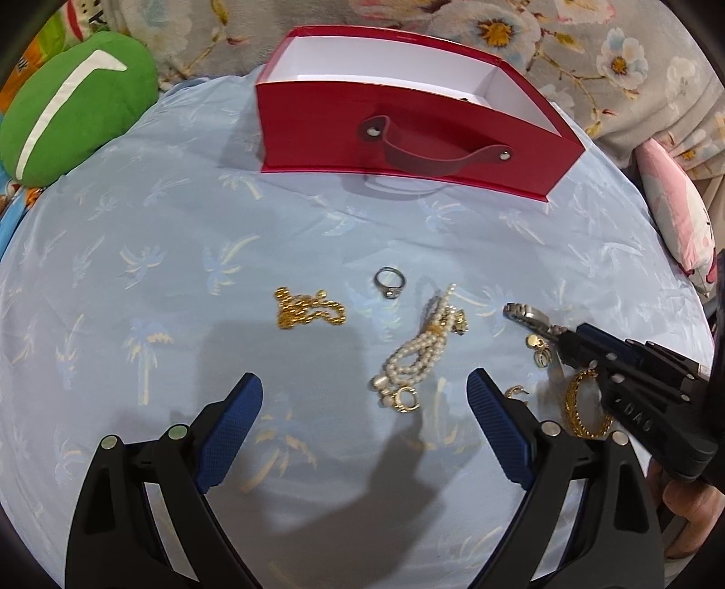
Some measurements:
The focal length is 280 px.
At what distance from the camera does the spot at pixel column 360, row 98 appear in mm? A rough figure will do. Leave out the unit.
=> 175
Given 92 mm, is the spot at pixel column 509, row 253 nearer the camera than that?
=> No.
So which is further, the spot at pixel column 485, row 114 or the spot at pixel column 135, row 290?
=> spot at pixel column 485, row 114
